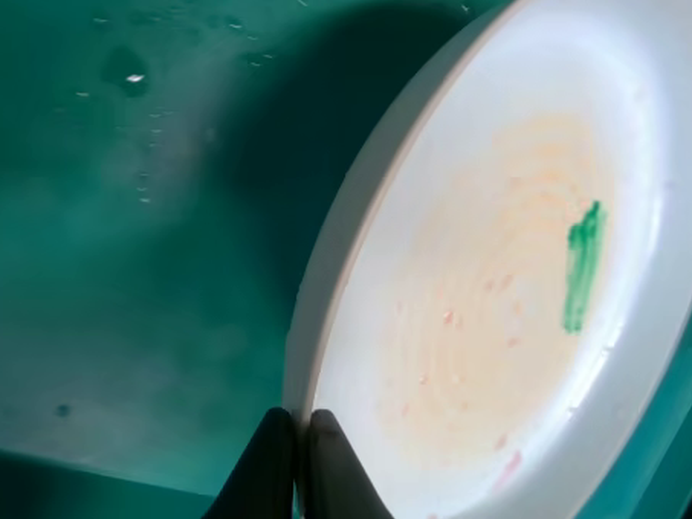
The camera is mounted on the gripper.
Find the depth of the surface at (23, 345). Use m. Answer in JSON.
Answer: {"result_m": 0.125}
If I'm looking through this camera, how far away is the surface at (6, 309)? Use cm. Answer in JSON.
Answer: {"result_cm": 12.1}
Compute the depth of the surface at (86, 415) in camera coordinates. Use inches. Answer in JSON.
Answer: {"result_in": 5.4}
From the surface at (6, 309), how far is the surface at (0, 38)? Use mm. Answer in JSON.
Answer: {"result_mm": 67}
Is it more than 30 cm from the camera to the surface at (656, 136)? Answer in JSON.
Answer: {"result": false}
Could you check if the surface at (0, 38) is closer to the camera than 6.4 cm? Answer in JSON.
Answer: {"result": false}
